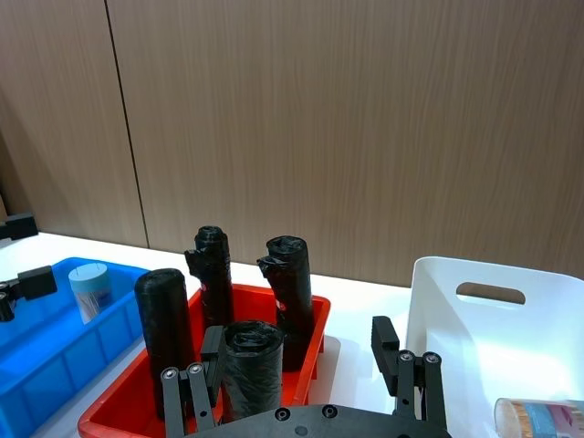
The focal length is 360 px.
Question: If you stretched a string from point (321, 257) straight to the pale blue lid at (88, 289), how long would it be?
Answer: It's about 0.368 m.

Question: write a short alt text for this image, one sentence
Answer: Robot grippers in front of blue, red and white bins on a white table, with black plastic rolls standing in the red one.

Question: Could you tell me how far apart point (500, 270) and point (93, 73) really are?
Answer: Straight line: 0.730 m.

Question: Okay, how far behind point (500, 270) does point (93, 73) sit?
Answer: 0.207 m behind.

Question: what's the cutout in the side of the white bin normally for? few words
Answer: Gripping and carrying the bin

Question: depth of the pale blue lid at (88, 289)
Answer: Close to 0.486 m.

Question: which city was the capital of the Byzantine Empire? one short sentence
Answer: Constantinople was the capital of the Byzantine Empire.

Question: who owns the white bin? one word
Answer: Unknown

